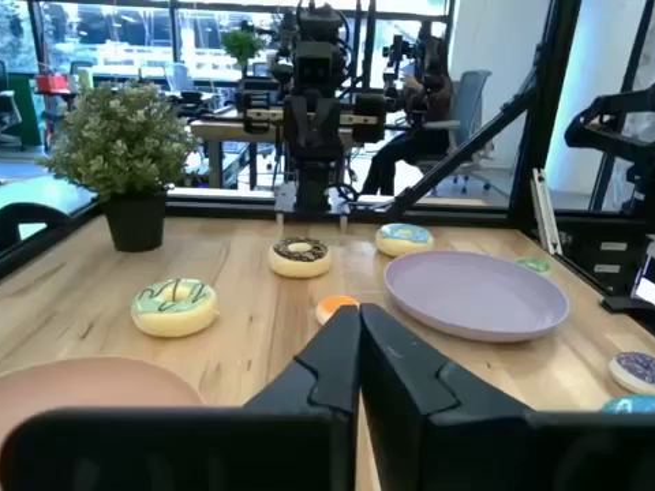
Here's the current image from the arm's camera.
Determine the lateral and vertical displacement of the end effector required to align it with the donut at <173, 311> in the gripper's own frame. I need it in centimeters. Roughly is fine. It's 15 centimeters to the left and 14 centimeters down in the gripper's frame.
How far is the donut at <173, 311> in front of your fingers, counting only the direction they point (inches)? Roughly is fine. Something like 10 inches.
